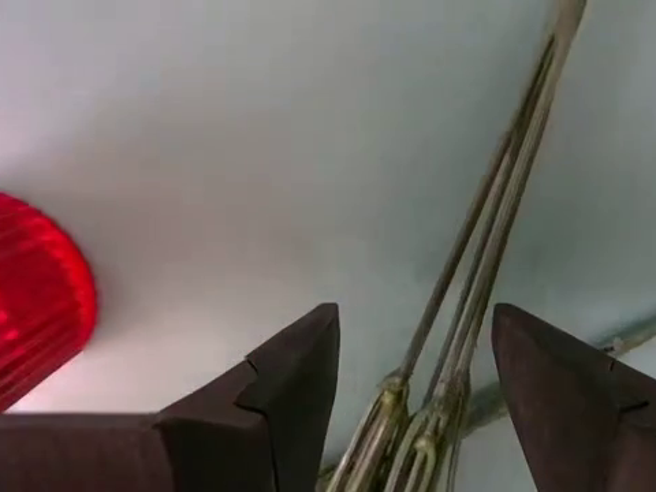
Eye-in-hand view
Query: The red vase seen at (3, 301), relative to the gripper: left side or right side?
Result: Left.
